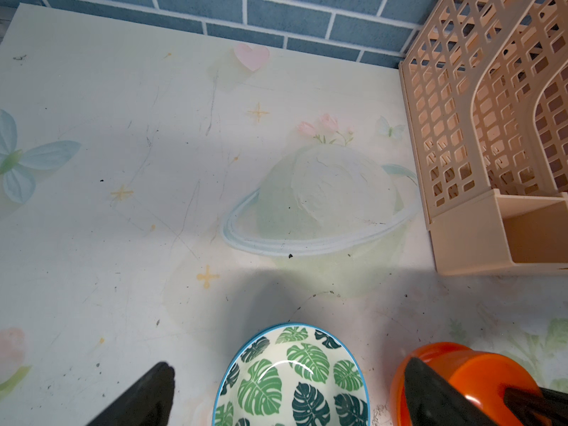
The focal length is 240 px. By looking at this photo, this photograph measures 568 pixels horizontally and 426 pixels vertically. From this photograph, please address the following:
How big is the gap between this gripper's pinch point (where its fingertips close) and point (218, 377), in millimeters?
185

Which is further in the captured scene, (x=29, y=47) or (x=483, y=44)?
(x=29, y=47)

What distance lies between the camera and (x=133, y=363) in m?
0.23

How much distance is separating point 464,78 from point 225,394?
15.07 inches

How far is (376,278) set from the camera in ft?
0.93

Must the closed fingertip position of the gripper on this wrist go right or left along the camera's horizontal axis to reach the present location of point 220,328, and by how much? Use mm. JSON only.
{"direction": "left", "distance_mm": 68}

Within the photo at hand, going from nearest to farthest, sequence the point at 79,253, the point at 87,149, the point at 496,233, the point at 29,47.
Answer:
the point at 496,233
the point at 79,253
the point at 87,149
the point at 29,47

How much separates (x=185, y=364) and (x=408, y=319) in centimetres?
25.0

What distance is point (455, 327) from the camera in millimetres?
279

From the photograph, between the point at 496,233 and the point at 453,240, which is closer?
the point at 496,233

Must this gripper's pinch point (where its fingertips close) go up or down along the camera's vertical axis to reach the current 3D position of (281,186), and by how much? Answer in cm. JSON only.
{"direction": "up", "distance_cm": 8.6}

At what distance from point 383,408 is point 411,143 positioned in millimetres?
322

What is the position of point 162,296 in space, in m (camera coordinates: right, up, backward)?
(-0.128, -0.082, -0.250)

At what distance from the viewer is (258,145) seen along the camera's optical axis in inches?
12.61

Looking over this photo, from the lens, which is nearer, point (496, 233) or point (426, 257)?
point (496, 233)

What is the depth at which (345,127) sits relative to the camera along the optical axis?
1.145 ft

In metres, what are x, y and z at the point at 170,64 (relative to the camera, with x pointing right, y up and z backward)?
(-0.157, 0.192, -0.343)

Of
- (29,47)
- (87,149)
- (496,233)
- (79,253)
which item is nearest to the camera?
(496,233)

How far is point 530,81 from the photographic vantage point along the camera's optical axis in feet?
0.97

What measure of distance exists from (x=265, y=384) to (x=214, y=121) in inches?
11.52

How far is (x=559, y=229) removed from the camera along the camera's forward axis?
9.03 inches

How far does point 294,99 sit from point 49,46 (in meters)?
0.32

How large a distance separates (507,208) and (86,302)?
17.44 inches

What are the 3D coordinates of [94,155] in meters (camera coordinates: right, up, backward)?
(-0.221, 0.063, -0.288)

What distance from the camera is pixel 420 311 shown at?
280 millimetres

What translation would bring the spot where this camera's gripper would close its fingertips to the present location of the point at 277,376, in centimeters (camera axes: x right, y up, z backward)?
(-0.9, -8.9, -12.6)

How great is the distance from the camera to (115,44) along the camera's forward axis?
0.34 meters
